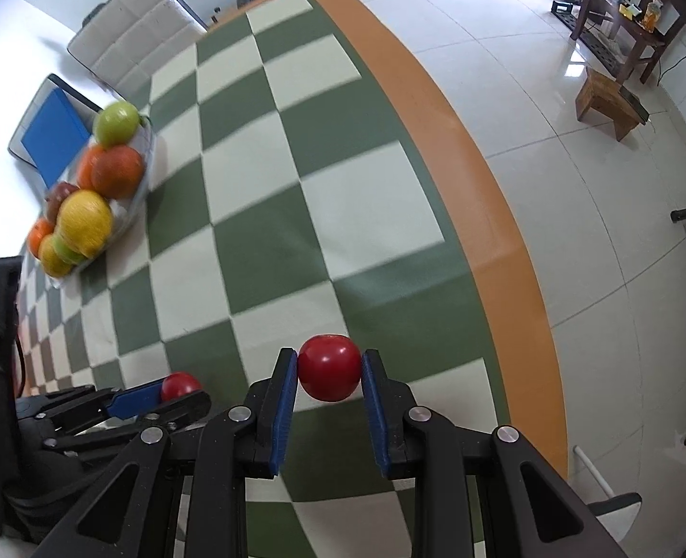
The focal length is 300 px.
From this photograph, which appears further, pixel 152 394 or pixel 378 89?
pixel 378 89

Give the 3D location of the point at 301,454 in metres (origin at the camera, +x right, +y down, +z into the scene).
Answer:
(-0.027, 0.121, 0.176)

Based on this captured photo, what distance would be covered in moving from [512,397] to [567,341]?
84.9 cm

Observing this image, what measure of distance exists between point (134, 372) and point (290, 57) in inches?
13.23

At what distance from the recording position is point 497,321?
0.157 m

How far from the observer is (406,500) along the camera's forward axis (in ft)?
0.509

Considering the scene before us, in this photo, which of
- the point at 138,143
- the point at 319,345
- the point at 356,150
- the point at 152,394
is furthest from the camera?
the point at 138,143

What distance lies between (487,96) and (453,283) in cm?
109.9

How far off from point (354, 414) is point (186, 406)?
0.104 m

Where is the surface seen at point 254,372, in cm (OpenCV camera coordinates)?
(-6.1, 6.5, 19.1)

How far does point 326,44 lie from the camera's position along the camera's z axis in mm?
210

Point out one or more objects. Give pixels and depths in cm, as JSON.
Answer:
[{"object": "checkered cloth", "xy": [321, 196], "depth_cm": 19.3}, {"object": "heaped fruit tray", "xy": [142, 187], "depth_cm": 21.0}]

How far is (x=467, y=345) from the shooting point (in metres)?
0.161

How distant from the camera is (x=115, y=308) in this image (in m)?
0.236

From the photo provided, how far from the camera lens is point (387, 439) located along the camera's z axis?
67 mm

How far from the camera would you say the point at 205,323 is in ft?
0.671

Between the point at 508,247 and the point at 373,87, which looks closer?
the point at 508,247

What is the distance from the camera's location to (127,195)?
0.717ft
